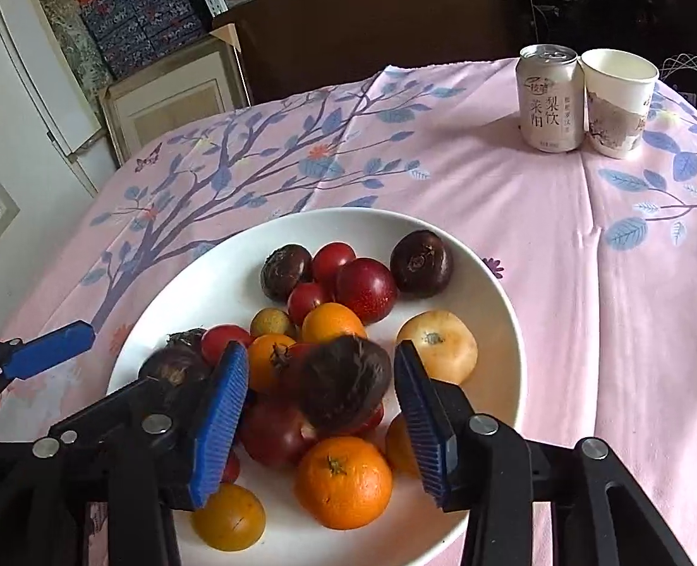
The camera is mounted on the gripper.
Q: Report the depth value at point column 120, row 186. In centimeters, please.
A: About 54.5 cm.
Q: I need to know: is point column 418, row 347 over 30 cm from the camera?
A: No.
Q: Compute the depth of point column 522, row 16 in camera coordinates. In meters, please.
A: About 0.771 m.
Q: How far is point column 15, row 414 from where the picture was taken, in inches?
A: About 10.9 in.
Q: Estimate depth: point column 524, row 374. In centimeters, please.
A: About 16.8 cm.
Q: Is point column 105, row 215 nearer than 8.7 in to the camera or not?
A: No.
